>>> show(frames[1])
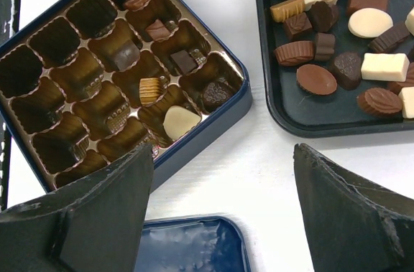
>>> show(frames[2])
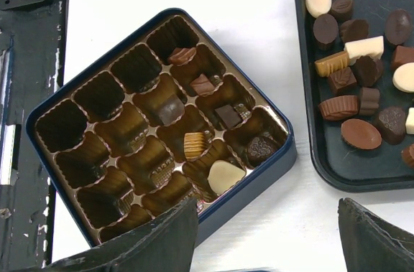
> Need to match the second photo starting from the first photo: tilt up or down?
up
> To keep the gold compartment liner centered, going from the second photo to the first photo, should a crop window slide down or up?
up
